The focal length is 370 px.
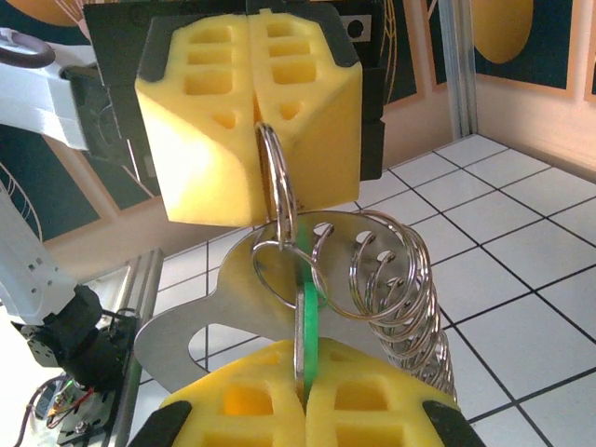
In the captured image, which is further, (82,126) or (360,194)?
(360,194)

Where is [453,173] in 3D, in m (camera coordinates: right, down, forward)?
(0.285, -0.098, 0.668)

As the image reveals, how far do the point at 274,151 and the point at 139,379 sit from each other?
53.7cm

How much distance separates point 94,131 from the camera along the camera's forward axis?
0.767 ft

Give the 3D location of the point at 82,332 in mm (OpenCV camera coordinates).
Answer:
(-279, 137, 473)

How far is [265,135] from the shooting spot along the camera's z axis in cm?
6.7

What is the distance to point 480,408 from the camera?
13.14 inches

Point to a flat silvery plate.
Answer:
[200,321]

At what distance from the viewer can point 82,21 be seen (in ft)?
1.925

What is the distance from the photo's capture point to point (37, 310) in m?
0.420

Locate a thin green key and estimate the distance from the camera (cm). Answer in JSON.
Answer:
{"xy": [306, 326], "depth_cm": 7.4}

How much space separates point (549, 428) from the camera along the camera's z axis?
30.5 cm

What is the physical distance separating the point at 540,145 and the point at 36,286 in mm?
781

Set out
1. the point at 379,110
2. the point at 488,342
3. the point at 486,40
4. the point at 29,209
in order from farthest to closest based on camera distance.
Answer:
1. the point at 29,209
2. the point at 486,40
3. the point at 488,342
4. the point at 379,110

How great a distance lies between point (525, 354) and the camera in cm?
36.1

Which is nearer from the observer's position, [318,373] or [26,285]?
[318,373]

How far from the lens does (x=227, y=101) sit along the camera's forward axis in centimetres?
7.5

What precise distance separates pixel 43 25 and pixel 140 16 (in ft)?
2.086

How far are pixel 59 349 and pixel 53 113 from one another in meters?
0.338
